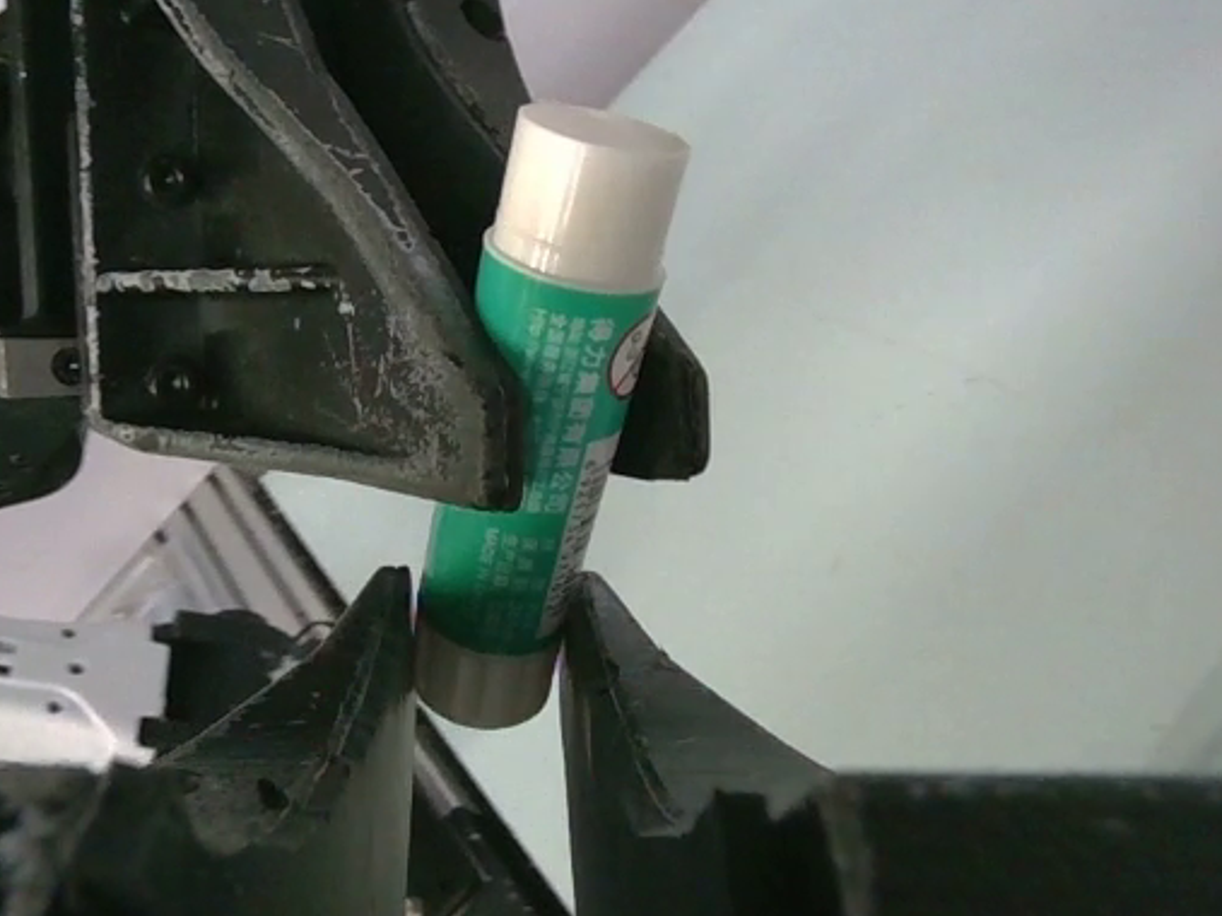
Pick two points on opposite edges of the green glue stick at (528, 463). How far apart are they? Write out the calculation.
Real size ≈ 7.2 cm
Opposite edges: (471, 723), (606, 114)
Size in the image = √((606 - 471)² + (723 - 114)²) = 624 px
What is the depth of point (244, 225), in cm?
13.4
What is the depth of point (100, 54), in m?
0.143
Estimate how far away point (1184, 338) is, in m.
0.437
